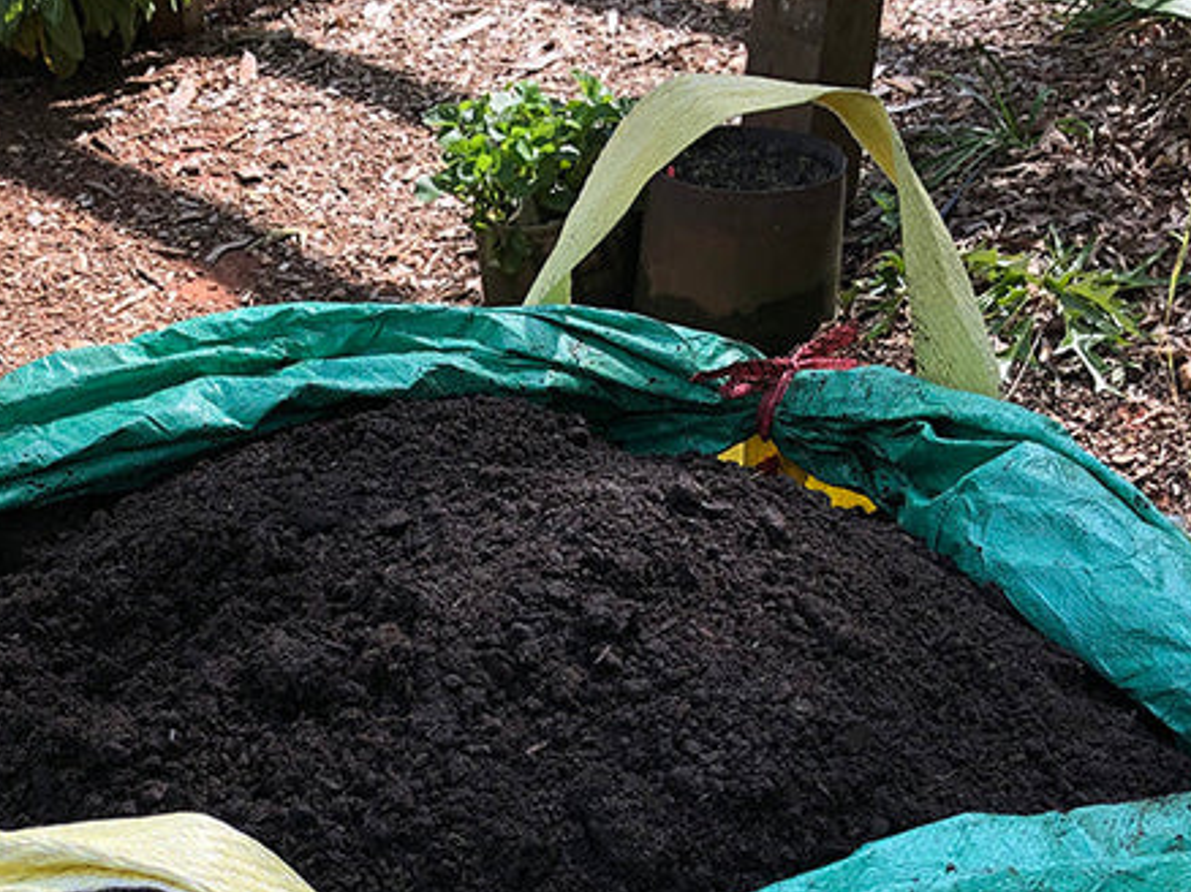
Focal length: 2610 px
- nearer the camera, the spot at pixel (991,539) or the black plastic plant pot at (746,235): spot at pixel (991,539)
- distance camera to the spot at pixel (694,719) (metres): 1.5
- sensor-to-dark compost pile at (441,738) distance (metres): 1.5
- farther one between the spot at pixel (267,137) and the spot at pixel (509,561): spot at pixel (267,137)
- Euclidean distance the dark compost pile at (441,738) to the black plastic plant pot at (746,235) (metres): 1.5
